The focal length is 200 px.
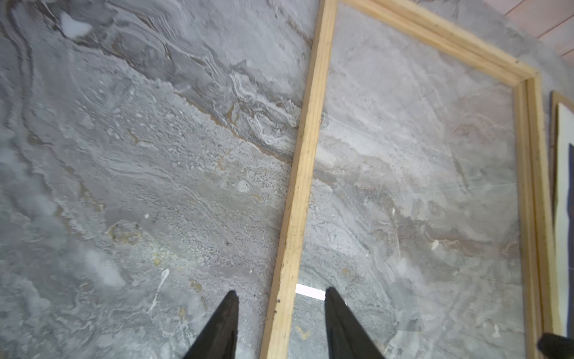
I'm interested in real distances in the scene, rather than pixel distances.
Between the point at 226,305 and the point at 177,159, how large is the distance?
0.410ft

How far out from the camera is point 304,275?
0.587 feet

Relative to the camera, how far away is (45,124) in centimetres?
14.8

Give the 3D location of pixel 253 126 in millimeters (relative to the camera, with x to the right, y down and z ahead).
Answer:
(-26, -51, 187)

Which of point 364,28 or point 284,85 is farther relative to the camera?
point 364,28

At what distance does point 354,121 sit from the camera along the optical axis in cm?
21.8

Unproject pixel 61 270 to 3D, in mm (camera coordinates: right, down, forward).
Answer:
(-151, 54, 138)

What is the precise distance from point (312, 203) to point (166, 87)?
161 mm

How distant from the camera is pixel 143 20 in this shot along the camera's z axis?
177 mm

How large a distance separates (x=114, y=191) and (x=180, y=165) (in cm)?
4.9

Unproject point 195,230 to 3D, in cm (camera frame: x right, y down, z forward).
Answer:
(-6.9, 3.4, 16.2)

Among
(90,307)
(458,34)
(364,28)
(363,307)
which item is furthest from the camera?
(458,34)

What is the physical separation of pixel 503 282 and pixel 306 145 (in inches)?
11.26

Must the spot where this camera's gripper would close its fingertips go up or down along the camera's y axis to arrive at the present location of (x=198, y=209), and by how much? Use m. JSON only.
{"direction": "up", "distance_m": 0.032}

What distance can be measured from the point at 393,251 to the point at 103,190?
26.3cm

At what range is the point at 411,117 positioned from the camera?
0.239 m

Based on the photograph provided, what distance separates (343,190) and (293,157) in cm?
6.0

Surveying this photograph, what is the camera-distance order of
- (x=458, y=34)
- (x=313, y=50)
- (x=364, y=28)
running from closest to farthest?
(x=313, y=50), (x=364, y=28), (x=458, y=34)

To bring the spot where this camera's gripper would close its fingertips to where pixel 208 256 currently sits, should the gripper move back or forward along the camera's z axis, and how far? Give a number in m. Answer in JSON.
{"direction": "forward", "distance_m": 0.068}

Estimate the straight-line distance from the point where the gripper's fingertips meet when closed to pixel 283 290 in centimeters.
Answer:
6.7

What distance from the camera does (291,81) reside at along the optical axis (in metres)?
0.204

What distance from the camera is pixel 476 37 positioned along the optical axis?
0.274 metres

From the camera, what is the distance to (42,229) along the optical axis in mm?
138

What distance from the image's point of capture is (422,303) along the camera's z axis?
20.7 centimetres

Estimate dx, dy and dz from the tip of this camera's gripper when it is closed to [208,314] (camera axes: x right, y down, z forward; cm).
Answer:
(-5.5, 4.3, 6.2)

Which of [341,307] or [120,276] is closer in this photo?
[341,307]

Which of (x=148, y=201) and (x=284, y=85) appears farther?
(x=284, y=85)
